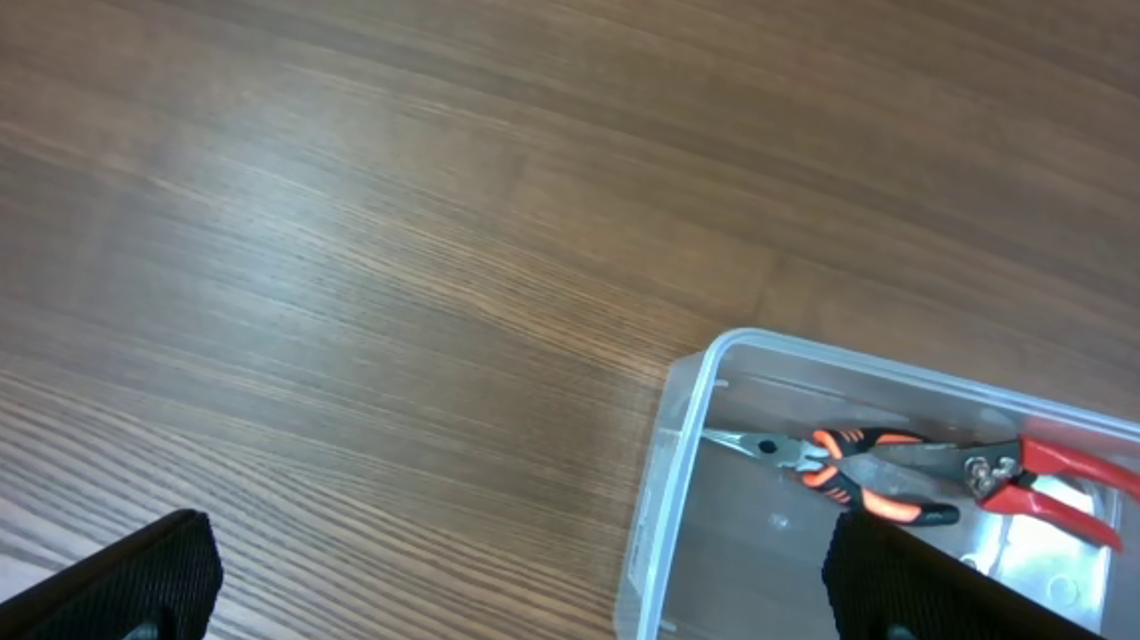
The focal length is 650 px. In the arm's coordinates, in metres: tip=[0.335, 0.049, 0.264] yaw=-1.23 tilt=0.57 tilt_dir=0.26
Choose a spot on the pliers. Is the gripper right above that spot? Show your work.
Pliers: pixel (993, 470)
Going straight down, the gripper lands at: (501, 427)
Offset right in the picture ≈ 0.275 m
Offset up in the picture ≈ -0.022 m
Picture right, in the arm's axes = (cos(yaw), sin(yaw)) = (cos(-1.23), sin(-1.23)) = (0.334, -0.942)
Picture up, in the arm's axes = (-sin(yaw), cos(yaw)) = (0.942, 0.334)
Move = offset right × picture right + offset up × picture up = 0.275 × (0.334, -0.942) + (-0.022) × (0.942, 0.334) = (0.071, -0.266) m
Target = tip + move = (0.335, 0.049) + (0.071, -0.266) = (0.406, -0.217) m
Length of the move = √(0.071² + (-0.266)²) = 0.275 m
Lined up (within 0.02 m)? 0.275 ≥ 0.02, so no
